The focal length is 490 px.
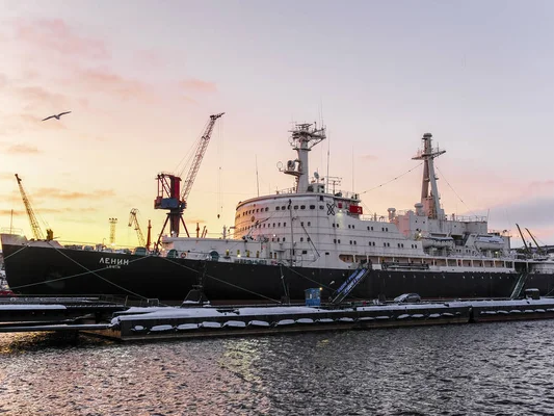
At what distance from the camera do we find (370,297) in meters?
45.6

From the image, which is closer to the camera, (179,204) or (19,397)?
(19,397)

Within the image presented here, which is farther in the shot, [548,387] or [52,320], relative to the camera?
[52,320]

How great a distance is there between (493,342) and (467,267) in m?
26.8

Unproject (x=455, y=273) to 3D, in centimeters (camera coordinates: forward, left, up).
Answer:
(5297, -1923, -699)

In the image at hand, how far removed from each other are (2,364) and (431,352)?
2094 centimetres

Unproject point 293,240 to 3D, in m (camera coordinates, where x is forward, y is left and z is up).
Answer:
(45.05, -1.52, -2.99)

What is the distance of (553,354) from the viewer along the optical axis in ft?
87.9

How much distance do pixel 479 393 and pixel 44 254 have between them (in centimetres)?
2815

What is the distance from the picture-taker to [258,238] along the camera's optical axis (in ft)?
152

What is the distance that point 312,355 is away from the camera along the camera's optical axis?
2462cm

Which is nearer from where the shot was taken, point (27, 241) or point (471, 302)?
point (27, 241)

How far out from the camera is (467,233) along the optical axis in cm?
6079

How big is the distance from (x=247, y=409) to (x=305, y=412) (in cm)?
182

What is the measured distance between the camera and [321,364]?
22446 mm

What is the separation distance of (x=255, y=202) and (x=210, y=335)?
20.9m

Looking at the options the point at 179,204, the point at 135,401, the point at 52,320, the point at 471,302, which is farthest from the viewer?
the point at 179,204

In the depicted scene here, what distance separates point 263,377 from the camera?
19882 millimetres

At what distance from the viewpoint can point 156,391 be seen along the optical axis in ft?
57.7

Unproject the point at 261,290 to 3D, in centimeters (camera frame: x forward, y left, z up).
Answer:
(4014, 126, -671)

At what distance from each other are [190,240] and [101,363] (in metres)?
19.3

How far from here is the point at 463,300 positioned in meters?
50.8

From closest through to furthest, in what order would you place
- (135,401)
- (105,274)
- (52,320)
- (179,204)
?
(135,401) < (52,320) < (105,274) < (179,204)
